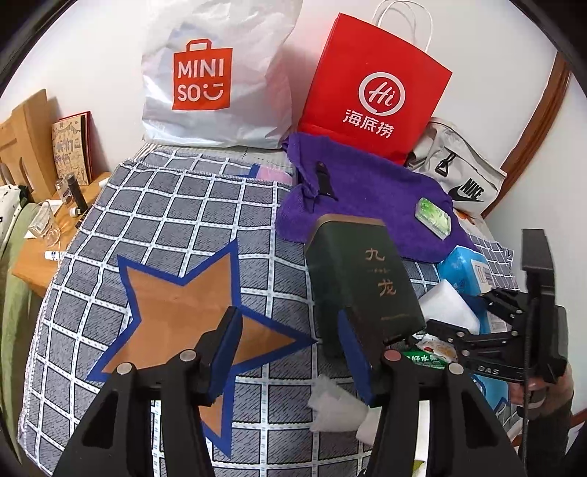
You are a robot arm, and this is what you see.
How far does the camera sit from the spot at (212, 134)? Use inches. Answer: Around 11.4 inches
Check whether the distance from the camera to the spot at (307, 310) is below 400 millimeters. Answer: Yes
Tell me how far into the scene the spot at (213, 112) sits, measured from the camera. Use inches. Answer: Around 9.7 inches
